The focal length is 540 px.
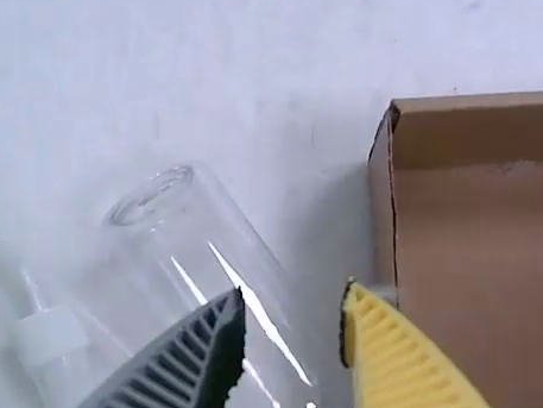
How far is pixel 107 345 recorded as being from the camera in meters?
0.203

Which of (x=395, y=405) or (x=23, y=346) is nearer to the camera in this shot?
(x=395, y=405)

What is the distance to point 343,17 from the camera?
0.245 m

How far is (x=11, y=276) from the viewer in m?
0.218

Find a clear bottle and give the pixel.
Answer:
[196, 239]

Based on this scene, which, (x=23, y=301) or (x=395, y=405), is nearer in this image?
(x=395, y=405)

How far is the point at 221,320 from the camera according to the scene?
116 millimetres

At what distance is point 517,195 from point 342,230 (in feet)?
0.224

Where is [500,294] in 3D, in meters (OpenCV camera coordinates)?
(0.085, 0.033, 0.196)

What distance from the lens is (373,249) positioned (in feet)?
0.669

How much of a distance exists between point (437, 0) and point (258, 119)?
9.9cm

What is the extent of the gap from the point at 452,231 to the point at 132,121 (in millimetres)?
140

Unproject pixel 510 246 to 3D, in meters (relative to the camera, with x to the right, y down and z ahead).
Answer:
(0.090, 0.016, 0.201)

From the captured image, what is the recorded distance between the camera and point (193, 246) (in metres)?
0.215

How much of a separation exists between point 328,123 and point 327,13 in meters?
0.054

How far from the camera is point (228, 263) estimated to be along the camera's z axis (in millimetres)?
212

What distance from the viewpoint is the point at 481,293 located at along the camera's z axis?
7.72 inches
